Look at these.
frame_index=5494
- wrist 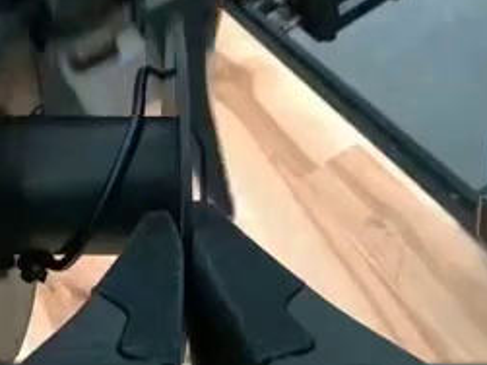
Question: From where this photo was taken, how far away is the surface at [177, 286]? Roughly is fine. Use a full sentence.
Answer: The surface at [177, 286] is at a depth of 8 centimeters.

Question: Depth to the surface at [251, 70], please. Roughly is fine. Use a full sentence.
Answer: From the viewpoint of this photo, the surface at [251, 70] is 51 centimeters away.

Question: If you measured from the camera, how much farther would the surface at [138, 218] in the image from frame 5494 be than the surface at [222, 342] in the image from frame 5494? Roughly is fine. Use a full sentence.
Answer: Relative to the surface at [222, 342] in the image from frame 5494, the surface at [138, 218] in the image from frame 5494 is further back by 4 centimeters.

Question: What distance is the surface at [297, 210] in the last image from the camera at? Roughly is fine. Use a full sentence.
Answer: The image puts the surface at [297, 210] in the last image at a depth of 42 centimeters.

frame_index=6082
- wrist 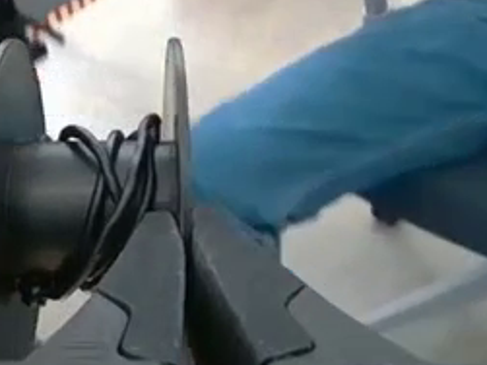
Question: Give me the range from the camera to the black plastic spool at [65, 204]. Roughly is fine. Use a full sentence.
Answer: Looking through the camera, the black plastic spool at [65, 204] is about 13 centimeters away.

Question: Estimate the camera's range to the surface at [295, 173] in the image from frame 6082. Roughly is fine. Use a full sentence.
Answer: Measured from the camera, the surface at [295, 173] in the image from frame 6082 is 72 centimeters away.

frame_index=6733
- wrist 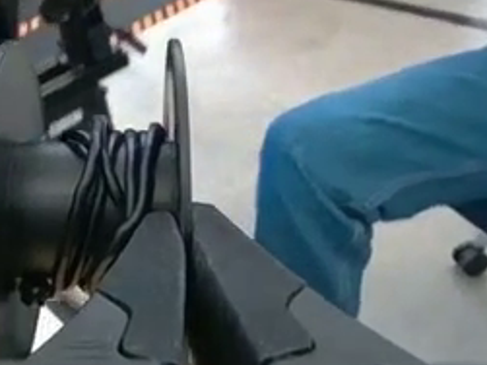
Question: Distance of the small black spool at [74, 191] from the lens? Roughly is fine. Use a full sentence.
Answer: In this image, the depth of the small black spool at [74, 191] is roughly 12 centimeters.

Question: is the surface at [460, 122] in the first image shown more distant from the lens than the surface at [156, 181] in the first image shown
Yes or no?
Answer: yes

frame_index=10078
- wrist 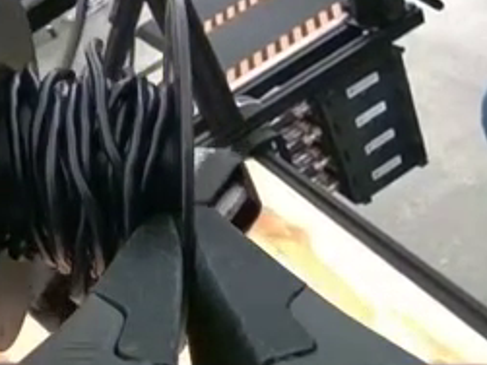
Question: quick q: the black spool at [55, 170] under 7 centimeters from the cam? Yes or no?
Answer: no

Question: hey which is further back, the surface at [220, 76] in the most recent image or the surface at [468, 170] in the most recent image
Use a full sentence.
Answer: Comparing the surface at [220, 76] in the most recent image with the surface at [468, 170] in the most recent image, the object at greater depth is the surface at [468, 170] in the most recent image.

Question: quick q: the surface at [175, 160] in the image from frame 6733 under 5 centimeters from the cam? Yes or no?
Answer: no

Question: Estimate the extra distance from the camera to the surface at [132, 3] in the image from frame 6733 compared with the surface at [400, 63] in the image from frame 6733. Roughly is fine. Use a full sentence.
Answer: The surface at [132, 3] in the image from frame 6733 is more remote from the camera than the surface at [400, 63] in the image from frame 6733 by 65 centimeters.

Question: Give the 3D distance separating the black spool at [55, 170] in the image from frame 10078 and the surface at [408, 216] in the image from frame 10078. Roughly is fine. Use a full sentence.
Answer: The actual distance between the black spool at [55, 170] in the image from frame 10078 and the surface at [408, 216] in the image from frame 10078 is close to 155 centimeters.

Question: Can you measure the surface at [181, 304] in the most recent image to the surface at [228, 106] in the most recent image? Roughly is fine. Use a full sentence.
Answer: The vector from the surface at [181, 304] in the most recent image to the surface at [228, 106] in the most recent image has a length of 65 centimeters.

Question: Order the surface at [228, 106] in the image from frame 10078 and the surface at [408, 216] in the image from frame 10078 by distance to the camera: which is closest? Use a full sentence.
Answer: Out of the surface at [228, 106] in the image from frame 10078 and the surface at [408, 216] in the image from frame 10078, closest to the camera is the surface at [228, 106] in the image from frame 10078.

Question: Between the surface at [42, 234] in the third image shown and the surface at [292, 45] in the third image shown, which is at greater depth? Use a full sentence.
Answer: Depth comparison of the surface at [42, 234] in the third image shown and the surface at [292, 45] in the third image shown: the farther is the surface at [292, 45] in the third image shown.

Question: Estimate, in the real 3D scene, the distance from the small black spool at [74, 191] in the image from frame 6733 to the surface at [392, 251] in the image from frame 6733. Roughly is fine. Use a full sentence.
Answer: distance from the small black spool at [74, 191] in the image from frame 6733 to the surface at [392, 251] in the image from frame 6733 is roughly 144 centimeters

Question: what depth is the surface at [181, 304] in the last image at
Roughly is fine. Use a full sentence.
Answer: Looking through the camera, the surface at [181, 304] in the last image is about 7 centimeters away.

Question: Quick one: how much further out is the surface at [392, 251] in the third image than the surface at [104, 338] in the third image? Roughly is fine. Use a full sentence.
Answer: The surface at [392, 251] in the third image is farther from the camera than the surface at [104, 338] in the third image by 145 centimeters.

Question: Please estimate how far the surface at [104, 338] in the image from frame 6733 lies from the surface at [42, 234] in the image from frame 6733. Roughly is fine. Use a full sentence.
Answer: As the crow flies, the surface at [104, 338] in the image from frame 6733 to the surface at [42, 234] in the image from frame 6733 is 6 centimeters.

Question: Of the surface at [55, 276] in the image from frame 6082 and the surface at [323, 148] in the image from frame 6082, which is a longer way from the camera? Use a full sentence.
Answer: Comparing the surface at [55, 276] in the image from frame 6082 with the surface at [323, 148] in the image from frame 6082, the object at greater depth is the surface at [323, 148] in the image from frame 6082.

